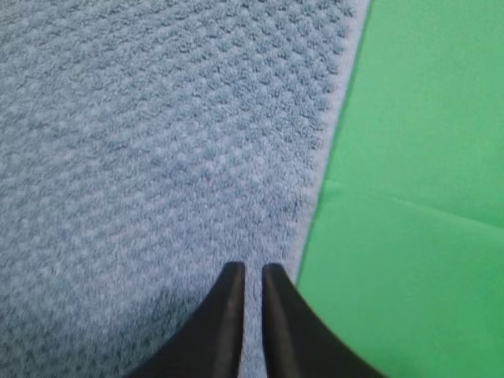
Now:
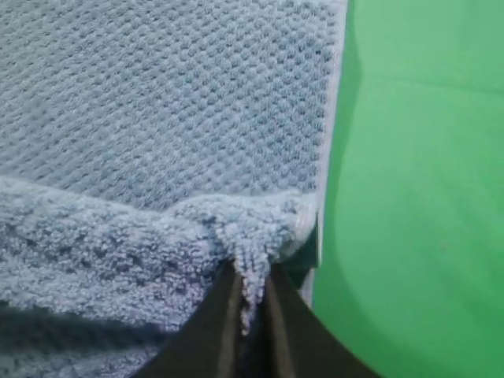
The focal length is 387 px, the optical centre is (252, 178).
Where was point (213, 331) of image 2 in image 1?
on the gripper
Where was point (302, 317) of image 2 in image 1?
on the gripper
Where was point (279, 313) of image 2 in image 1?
on the gripper
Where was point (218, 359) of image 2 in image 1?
on the gripper
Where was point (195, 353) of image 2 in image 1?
on the gripper
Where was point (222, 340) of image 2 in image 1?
on the gripper
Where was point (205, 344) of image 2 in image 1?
on the gripper
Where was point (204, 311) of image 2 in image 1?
on the gripper
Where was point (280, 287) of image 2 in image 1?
on the gripper
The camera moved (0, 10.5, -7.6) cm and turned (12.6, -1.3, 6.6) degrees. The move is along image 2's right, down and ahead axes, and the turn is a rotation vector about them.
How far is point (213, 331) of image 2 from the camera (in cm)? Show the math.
Match in image 1: it moves with the camera, so can't triangulate
Depth ≈ 7.9 cm
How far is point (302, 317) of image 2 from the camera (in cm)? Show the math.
Match in image 1: it moves with the camera, so can't triangulate
Depth ≈ 8.5 cm
